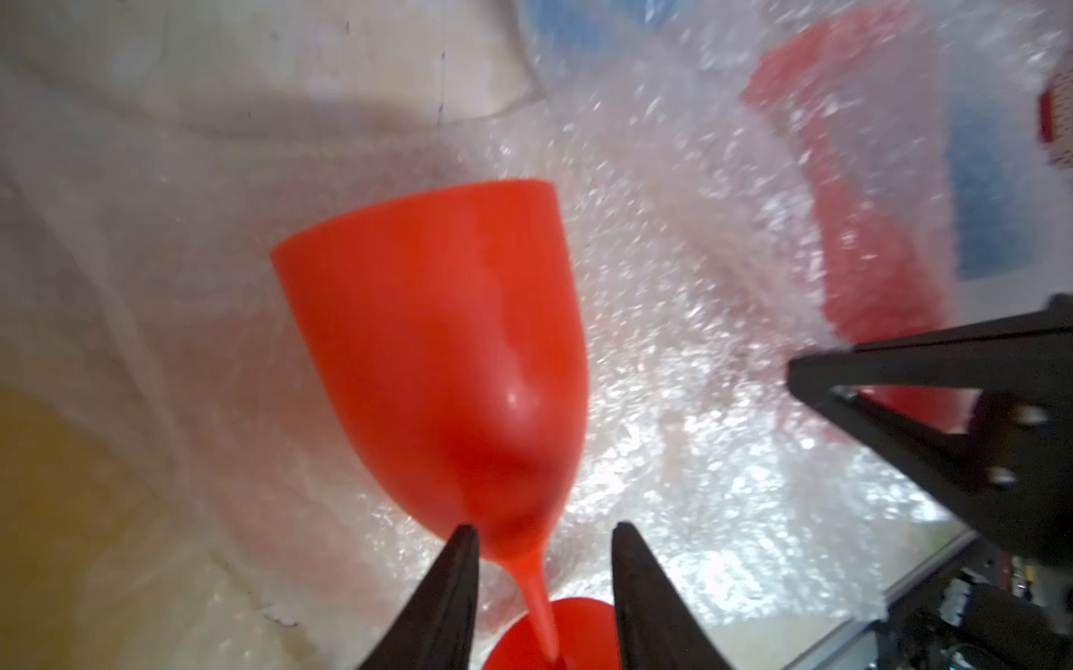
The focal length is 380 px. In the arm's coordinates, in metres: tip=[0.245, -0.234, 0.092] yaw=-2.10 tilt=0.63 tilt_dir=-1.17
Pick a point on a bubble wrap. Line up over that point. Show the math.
Bubble wrap: pixel (151, 333)
Spot straight below the gripper: (532, 531)
Offset right in the picture ≈ -0.107 m
Offset up in the picture ≈ 0.051 m
Picture right, in the arm's axes = (cos(yaw), sin(yaw)) = (cos(-2.10), sin(-2.10)) = (-0.505, -0.863)
Picture up, in the arm's axes = (-sin(yaw), cos(yaw)) = (0.863, -0.505)
Move = offset right * picture right + offset up * picture up = -0.107 * (-0.505, -0.863) + 0.051 * (0.863, -0.505) = (0.098, 0.067) m
Target = tip + move = (0.245, -0.234) + (0.098, 0.067) = (0.343, -0.167) m
Distance to move = sqrt(0.098^2 + 0.067^2) = 0.119 m
Lined up before the move (within 0.02 m)? 0.119 >= 0.02, so no
